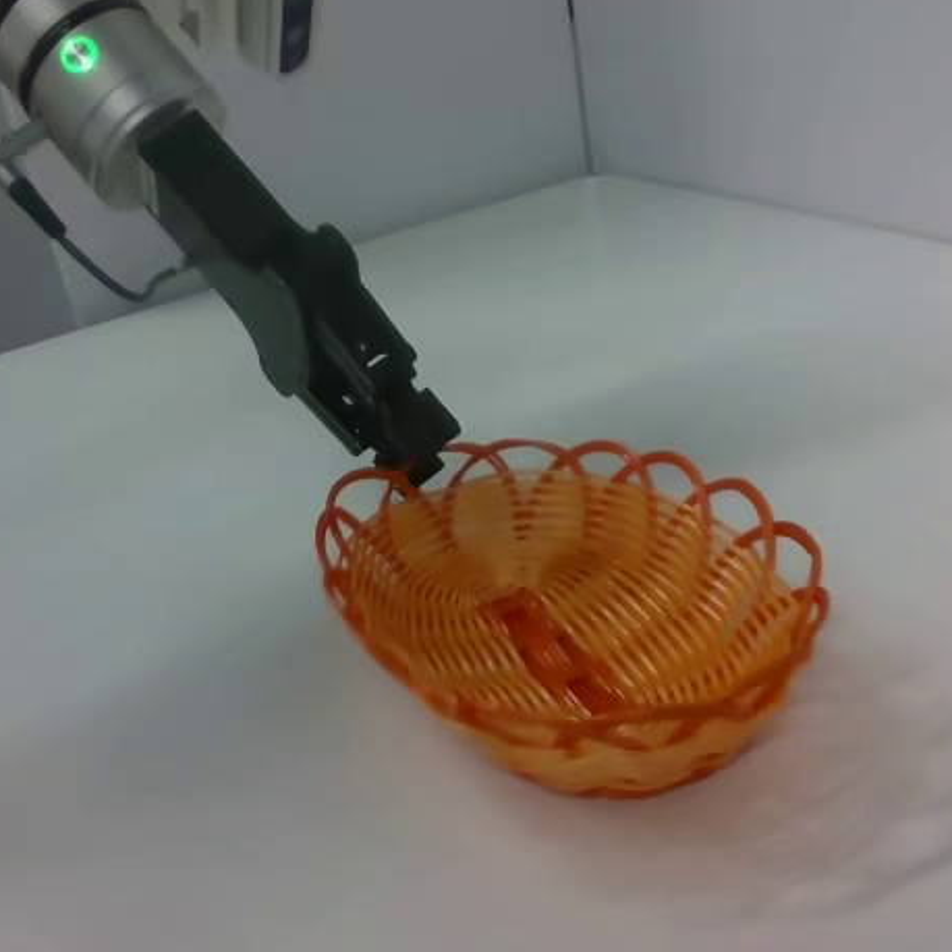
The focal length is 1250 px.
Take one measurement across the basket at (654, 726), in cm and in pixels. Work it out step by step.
True size ≈ 13.5 cm
Opposite edges: (338, 612), (821, 626)
Size in pixels = √((821 − 338)² + (626 − 612)²) = 483 px
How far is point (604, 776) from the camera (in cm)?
30.9
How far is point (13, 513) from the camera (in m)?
0.585
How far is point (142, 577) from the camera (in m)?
0.498
